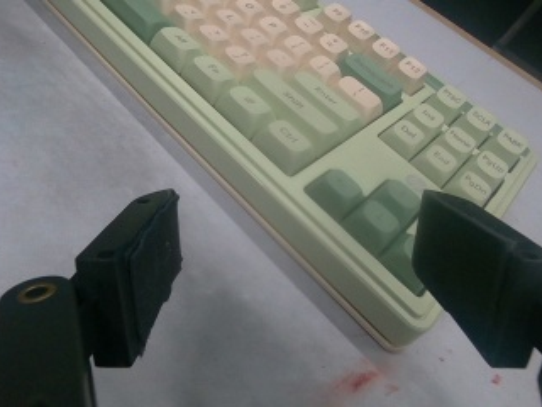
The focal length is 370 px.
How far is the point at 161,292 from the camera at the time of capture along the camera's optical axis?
0.283ft

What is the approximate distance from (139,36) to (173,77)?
0.102ft

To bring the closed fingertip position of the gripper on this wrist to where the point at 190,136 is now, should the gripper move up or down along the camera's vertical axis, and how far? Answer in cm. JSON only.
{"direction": "up", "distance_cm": 3.6}

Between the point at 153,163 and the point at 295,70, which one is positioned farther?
the point at 295,70

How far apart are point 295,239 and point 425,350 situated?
0.067 metres

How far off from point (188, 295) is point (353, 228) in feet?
0.209

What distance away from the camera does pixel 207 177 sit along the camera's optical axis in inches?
6.32

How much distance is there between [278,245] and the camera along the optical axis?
5.94 inches

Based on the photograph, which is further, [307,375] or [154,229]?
[307,375]

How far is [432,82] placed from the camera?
0.719 feet

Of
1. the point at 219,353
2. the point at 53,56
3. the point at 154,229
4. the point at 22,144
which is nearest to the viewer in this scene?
the point at 154,229

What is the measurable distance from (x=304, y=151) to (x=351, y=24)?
112mm

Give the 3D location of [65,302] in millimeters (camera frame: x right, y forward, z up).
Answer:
(-35, 62, -17)

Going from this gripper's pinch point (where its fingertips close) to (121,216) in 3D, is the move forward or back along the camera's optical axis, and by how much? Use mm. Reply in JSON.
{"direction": "back", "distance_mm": 30}

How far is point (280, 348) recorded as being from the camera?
0.126m

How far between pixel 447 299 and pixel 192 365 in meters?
0.077

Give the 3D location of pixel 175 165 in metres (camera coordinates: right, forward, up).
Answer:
(-0.041, 0.159, 0.017)

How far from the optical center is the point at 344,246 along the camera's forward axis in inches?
5.28

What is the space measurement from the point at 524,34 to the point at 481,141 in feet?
4.890

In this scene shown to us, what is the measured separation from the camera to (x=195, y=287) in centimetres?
12.9

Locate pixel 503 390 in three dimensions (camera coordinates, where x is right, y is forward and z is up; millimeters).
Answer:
(91, 144, -73)

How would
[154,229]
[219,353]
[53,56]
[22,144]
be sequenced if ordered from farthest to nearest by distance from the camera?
[53,56], [22,144], [219,353], [154,229]

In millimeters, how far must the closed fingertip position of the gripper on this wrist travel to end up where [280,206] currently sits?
30

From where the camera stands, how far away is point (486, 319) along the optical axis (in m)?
0.076

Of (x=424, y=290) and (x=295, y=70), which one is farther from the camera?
(x=295, y=70)

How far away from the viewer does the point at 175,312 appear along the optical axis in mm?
122

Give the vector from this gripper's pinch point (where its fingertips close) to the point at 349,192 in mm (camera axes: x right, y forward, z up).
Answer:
(22, 28, 11)
